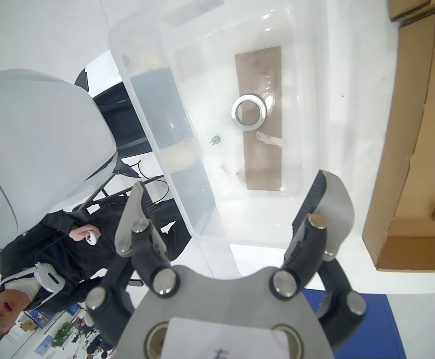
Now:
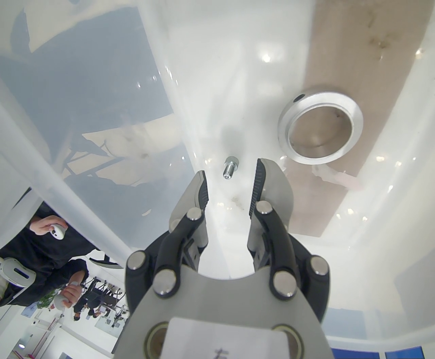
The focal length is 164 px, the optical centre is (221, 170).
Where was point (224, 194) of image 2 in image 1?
[215, 163]
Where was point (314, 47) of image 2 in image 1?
[238, 79]
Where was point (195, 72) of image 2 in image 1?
[195, 95]
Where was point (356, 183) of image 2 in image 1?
[283, 142]
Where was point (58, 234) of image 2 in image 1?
[92, 240]
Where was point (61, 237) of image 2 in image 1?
[94, 243]
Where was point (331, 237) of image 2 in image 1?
[288, 189]
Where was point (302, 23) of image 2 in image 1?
[232, 71]
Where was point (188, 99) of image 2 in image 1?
[192, 107]
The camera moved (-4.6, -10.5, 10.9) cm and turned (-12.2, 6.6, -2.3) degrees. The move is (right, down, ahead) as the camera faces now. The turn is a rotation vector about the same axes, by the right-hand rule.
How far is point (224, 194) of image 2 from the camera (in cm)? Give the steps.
In image 1: (215, 163)
Lens distortion: small
With the camera's turn undone = (215, 163) rotated by (12.2, -6.6, 2.3) degrees = (196, 126)
Parallax in y = 126 - 194 = -68 px
Pixels from centre = 126 - 170 = -44 px
Depth = (focal length × move down - pixels from centre × move ahead) / parallax = (164 × (-10.5) - (-44) × 10.9) / (-68) = (-1722 - (-479.6)) / (-68) = -1242.4 / (-68) = 18.3 cm
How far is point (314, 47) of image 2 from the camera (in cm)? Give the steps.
In image 1: (238, 79)
Lens distortion: too large to triangulate
Depth by eye ≈ 8.8 cm
